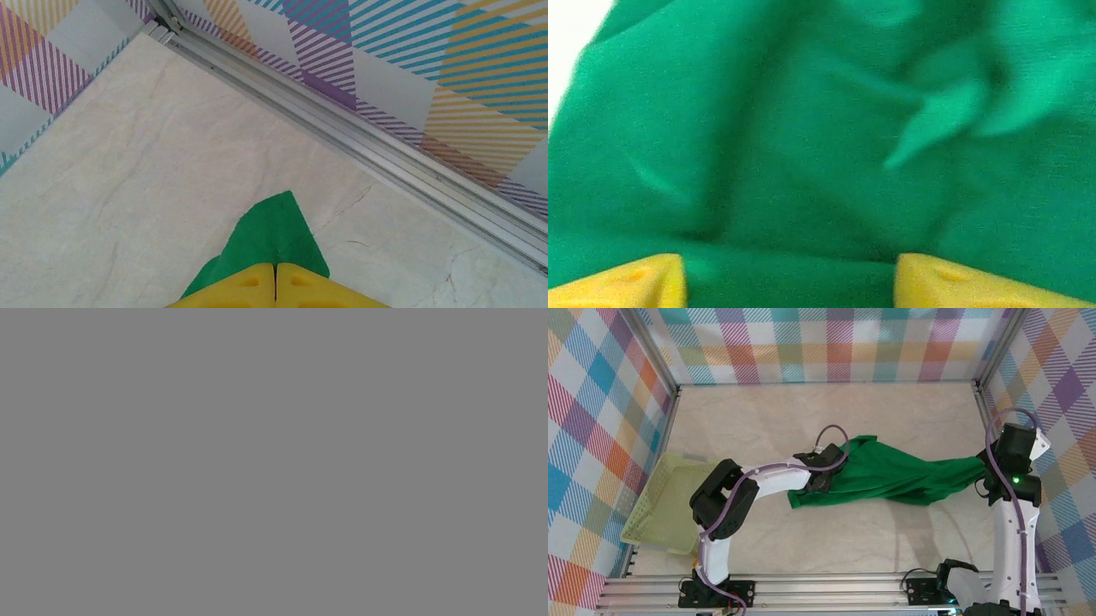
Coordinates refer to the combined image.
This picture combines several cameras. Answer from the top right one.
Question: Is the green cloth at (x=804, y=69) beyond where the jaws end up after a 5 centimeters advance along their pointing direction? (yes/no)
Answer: no

